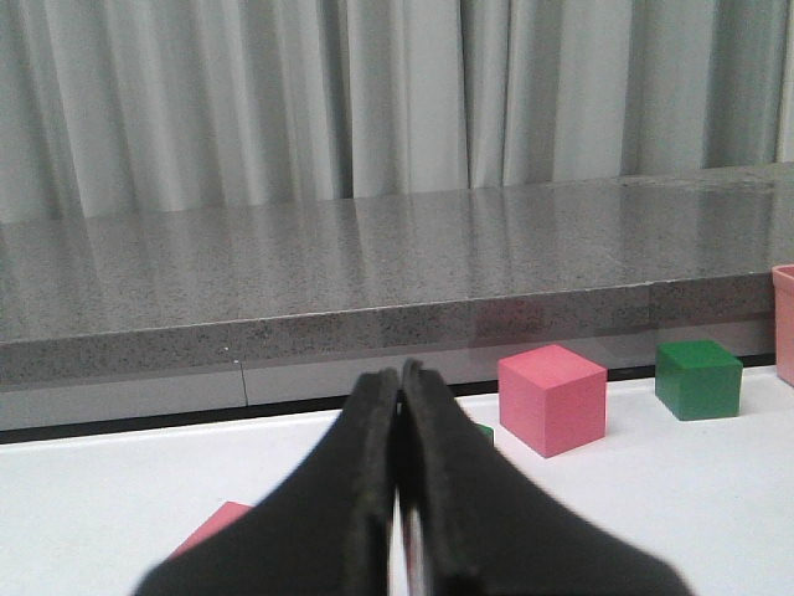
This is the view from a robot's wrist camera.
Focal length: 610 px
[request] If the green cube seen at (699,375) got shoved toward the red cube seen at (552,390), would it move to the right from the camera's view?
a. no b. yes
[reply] a
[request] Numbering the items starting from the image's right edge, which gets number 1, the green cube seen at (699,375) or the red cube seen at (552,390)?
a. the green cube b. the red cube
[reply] a
